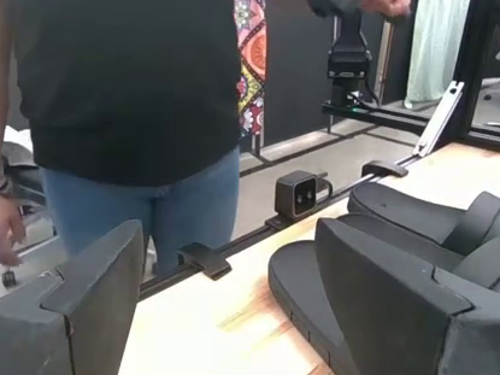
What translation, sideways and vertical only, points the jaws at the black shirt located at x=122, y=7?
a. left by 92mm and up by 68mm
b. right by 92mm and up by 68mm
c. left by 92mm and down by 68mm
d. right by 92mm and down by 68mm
a
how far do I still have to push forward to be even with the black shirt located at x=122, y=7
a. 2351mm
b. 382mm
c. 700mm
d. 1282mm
b
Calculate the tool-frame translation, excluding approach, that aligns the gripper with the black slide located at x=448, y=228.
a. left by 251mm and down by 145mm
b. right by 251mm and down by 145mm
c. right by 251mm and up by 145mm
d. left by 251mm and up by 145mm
b
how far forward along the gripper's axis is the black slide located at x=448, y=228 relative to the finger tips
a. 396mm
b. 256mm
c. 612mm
b
